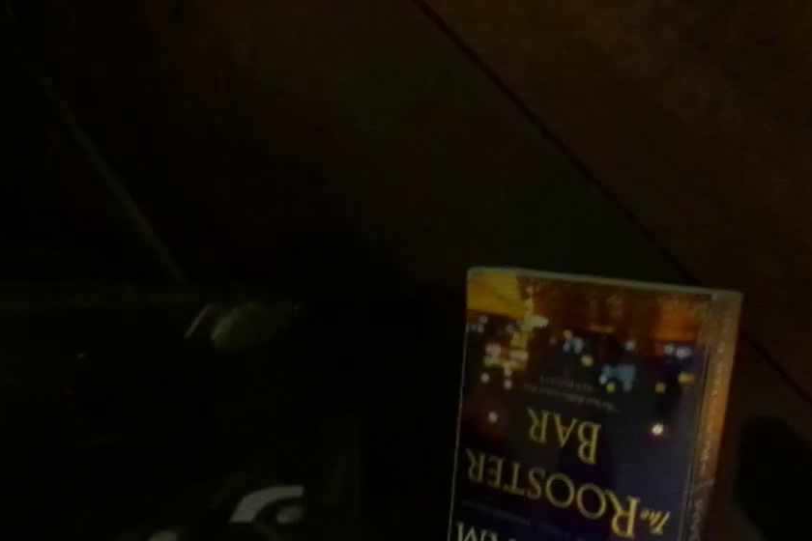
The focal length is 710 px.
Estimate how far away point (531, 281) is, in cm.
29.5
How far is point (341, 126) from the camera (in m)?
0.377
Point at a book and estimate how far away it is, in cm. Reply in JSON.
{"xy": [597, 354], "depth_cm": 28.1}
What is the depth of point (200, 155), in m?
0.443
